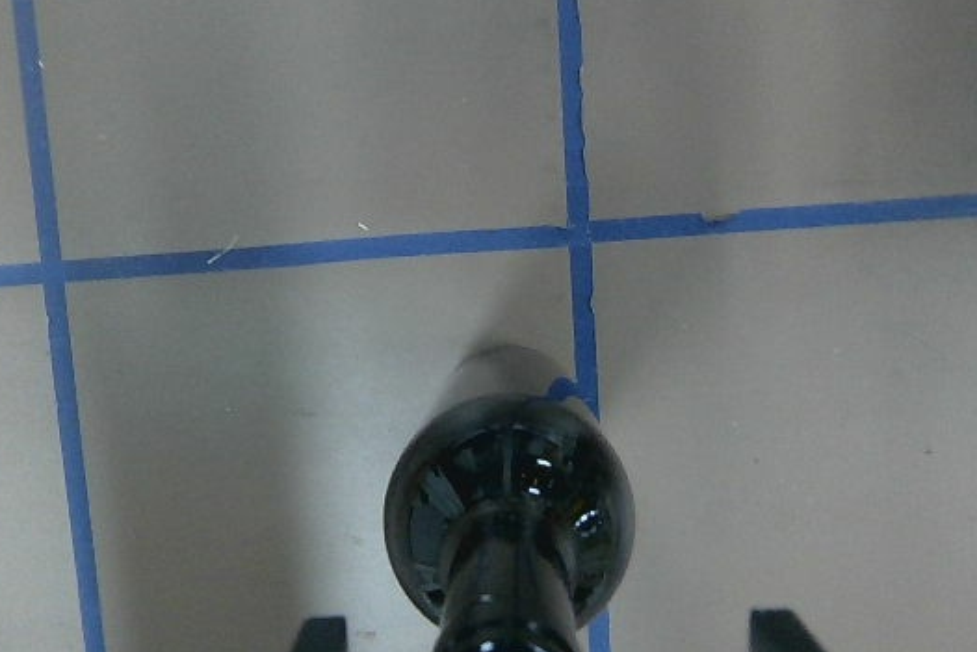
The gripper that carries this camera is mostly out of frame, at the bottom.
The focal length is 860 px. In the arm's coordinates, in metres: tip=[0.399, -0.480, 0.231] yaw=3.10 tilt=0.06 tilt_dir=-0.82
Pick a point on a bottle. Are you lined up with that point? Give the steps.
Bottle: at (508, 517)
Going straight down, the gripper lands at: (546, 647)
Error right in the image ≈ -0.007 m
Error up in the image ≈ 0.011 m
Image right, in the arm's axes = (cos(yaw), sin(yaw)) = (cos(3.10), sin(3.10)) = (-0.999, 0.042)
Image up, in the arm's axes = (-sin(yaw), cos(yaw)) = (-0.042, -0.999)
Move = error right * image right + error up * image up = -0.007 * (-0.999, 0.042) + 0.011 * (-0.042, -0.999) = (0.007, -0.011) m
New position = tip + move = (0.399, -0.480) + (0.007, -0.011) = (0.406, -0.491) m
Distance to move = sqrt(0.007^2 + (-0.011)^2) = 0.013 m
Lined up (within 0.02 m)? 0.013 < 0.02, so yes
